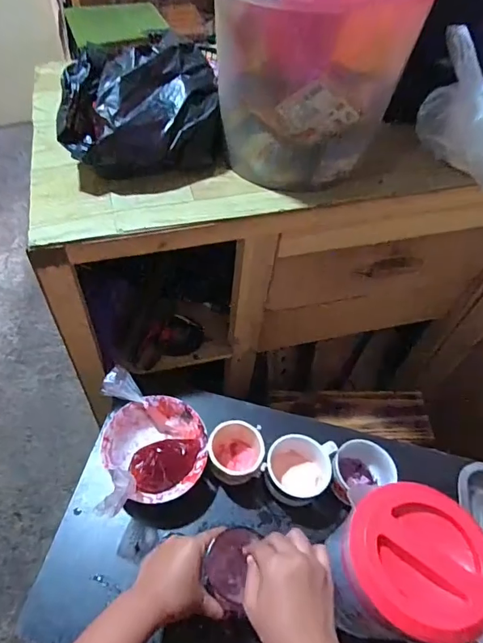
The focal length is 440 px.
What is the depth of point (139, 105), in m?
0.55
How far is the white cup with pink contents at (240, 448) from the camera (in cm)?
64.5
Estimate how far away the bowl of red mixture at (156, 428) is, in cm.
65.7
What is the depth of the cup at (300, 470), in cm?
63.2
